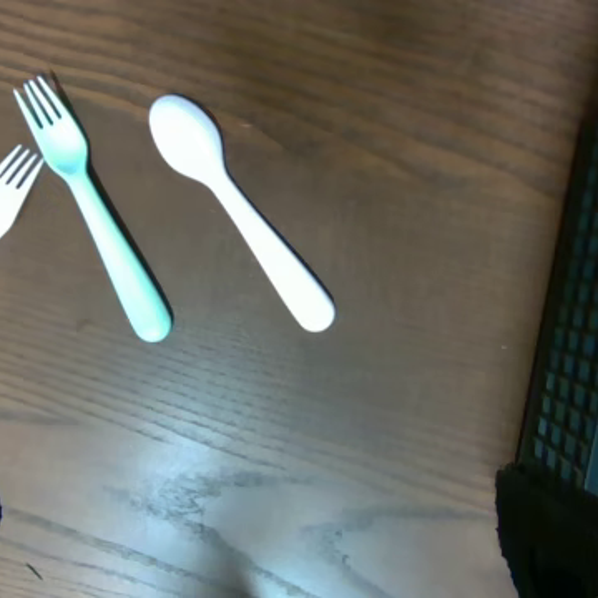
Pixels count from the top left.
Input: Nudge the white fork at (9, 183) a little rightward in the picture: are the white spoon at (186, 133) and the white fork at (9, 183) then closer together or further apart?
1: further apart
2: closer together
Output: 2
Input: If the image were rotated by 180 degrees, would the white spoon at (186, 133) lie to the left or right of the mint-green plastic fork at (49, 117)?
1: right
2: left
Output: 2
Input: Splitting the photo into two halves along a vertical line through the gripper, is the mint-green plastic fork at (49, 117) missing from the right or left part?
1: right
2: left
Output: 1
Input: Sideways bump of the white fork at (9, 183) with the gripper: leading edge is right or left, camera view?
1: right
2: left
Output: 2
